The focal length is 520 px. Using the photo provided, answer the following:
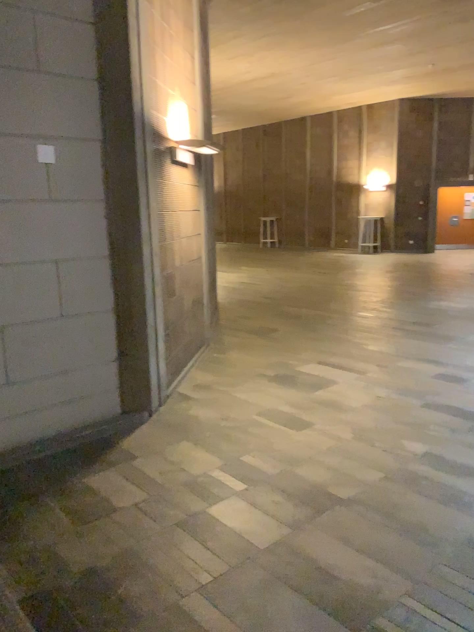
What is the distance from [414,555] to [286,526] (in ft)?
2.01

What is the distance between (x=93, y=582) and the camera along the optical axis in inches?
89.1

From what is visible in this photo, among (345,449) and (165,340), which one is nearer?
(345,449)

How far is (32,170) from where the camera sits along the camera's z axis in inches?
134

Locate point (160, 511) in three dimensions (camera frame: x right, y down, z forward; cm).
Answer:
(-40, 107, 279)

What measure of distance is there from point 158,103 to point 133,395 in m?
2.51

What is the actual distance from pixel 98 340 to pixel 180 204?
1.54 meters

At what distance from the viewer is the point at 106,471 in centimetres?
321

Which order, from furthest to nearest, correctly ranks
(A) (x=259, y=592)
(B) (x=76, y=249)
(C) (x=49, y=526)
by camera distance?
(B) (x=76, y=249) → (C) (x=49, y=526) → (A) (x=259, y=592)

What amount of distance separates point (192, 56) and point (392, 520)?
4.05m

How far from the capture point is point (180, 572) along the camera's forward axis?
231 cm

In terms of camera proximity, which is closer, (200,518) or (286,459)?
(200,518)

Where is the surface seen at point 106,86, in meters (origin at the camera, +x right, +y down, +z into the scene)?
(-0.90, -1.54, 3.63)

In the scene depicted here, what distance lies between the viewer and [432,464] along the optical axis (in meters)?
3.20

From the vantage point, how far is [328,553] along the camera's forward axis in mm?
2416

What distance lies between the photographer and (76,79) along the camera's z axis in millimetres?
3518

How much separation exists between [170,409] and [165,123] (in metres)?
2.48

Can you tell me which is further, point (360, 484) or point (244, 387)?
point (244, 387)

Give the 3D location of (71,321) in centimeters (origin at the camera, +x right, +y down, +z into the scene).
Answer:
(-117, 8, 374)

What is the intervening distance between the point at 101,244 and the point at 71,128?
0.81 meters

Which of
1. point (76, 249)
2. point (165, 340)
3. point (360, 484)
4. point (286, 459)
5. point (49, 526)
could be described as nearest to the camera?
point (49, 526)

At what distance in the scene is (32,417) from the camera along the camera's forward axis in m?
3.62

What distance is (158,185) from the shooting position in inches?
169
